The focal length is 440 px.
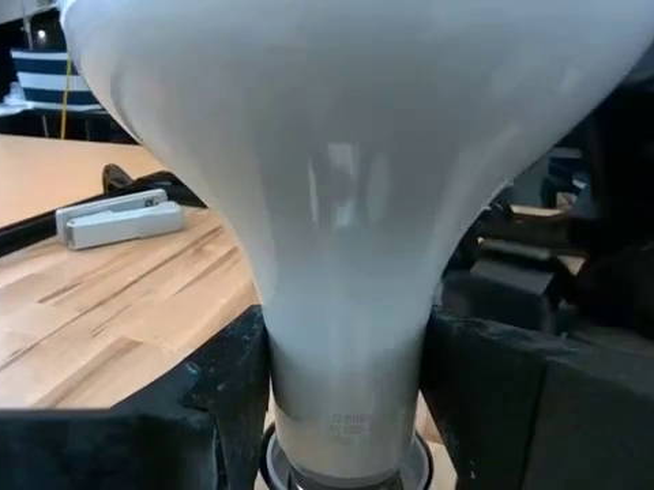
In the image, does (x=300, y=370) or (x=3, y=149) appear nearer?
(x=300, y=370)

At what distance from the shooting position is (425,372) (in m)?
0.097

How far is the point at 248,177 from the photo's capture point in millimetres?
63

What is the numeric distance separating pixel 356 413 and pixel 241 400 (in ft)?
0.095

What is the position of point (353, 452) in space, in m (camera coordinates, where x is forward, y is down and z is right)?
(0.094, 0.044, 0.005)

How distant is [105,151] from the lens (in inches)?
35.02

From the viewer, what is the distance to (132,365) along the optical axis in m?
0.250

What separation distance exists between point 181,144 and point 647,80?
3.77 inches

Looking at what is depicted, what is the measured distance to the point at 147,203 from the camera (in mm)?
465

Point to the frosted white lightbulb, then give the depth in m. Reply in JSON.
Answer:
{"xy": [353, 177], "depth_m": 0.061}

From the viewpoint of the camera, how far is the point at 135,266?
14.86 inches

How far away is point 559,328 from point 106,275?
0.337m

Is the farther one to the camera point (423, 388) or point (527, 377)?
point (423, 388)

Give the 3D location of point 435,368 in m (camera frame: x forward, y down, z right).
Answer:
(0.092, 0.025, 0.022)

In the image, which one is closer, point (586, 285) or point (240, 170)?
point (240, 170)

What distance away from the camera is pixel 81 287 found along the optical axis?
1.091 ft

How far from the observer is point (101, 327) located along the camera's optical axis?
28.4 centimetres

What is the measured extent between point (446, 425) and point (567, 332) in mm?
65
